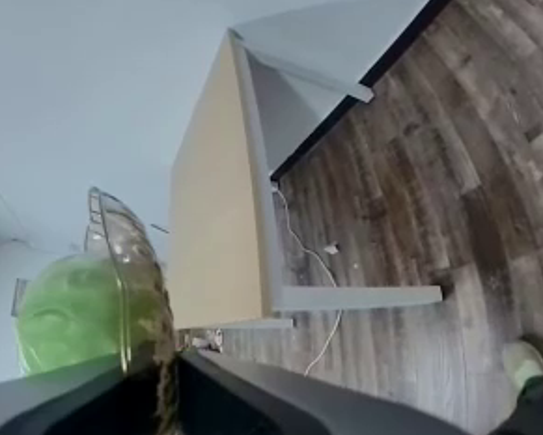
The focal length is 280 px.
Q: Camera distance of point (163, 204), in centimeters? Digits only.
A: 217.8
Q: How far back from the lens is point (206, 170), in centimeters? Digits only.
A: 102.4
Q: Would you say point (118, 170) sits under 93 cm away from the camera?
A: nope
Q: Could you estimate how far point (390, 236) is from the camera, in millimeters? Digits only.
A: 1226
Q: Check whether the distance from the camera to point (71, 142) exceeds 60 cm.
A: yep
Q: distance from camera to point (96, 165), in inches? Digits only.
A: 61.6
